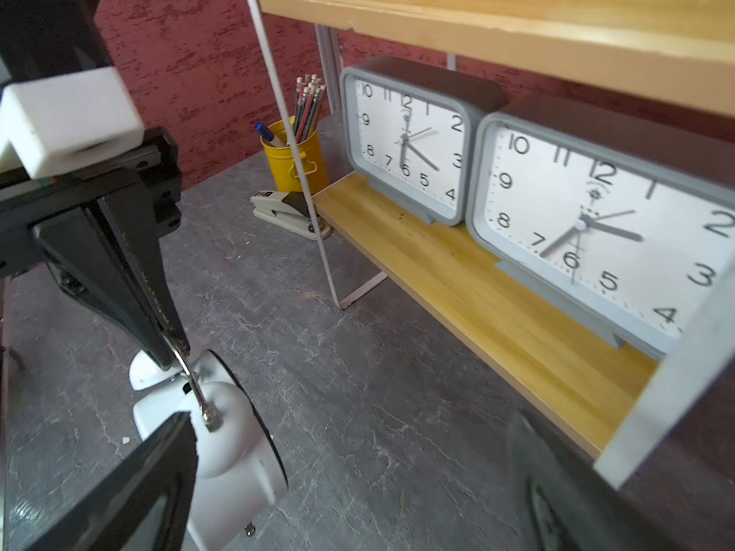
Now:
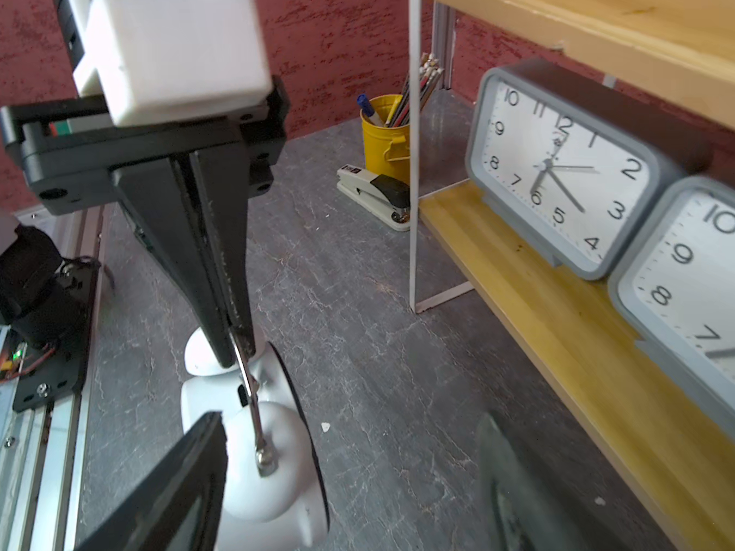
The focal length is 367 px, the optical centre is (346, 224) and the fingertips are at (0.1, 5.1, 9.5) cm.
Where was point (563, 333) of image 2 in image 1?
[444, 275]
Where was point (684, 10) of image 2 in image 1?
out of view
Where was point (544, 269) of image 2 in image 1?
[423, 228]
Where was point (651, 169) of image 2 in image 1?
[464, 118]
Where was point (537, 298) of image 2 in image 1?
[419, 252]
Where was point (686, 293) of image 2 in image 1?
[516, 211]
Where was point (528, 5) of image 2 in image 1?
[325, 0]
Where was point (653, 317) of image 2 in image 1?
[503, 240]
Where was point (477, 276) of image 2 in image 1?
[374, 251]
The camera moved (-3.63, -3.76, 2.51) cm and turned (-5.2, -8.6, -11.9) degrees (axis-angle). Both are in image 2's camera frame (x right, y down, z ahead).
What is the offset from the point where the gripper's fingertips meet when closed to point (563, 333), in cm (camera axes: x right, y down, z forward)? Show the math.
Same point in image 1: (444, 275)
Lens distortion: small
With the camera's turn undone = (444, 275) rotated by (5.2, 8.6, 11.9) degrees = (494, 269)
Shift in x = 494 − 563 = -69 px
Pixels from centre = 494 − 346 = 148 px
Depth = (focal length × move right − pixels from centre × move ahead) / shift = (367 × (-3.63) − 148 × 2.51) / (-69) = (-1332.21 − 371.48) / (-69) = -1703.69 / (-69) = 24.7 cm
Right of the camera ≈ 14.7 cm
Down from the camera ≈ 6.8 cm
From the fingertips = (right, down, depth) − fingertips = (14.7, 6.8, 24.7) − (0.1, 5.1, 9.5) = (14.6, 1.7, 15.2) cm
Would closing now pinch that exact spot? no
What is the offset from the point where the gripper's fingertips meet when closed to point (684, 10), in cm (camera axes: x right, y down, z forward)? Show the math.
Same point in image 1: out of view, so can't triangulate
Depth by eye ≈ 13.3 cm
Right of the camera ≈ 12.3 cm
Down from the camera ≈ -7.3 cm
From the fingertips = (right, down, depth) − fingertips = (12.3, -7.3, 13.3) − (0.1, 5.1, 9.5) = (12.2, -12.4, 3.8) cm
Would closing now pinch that exact spot? no
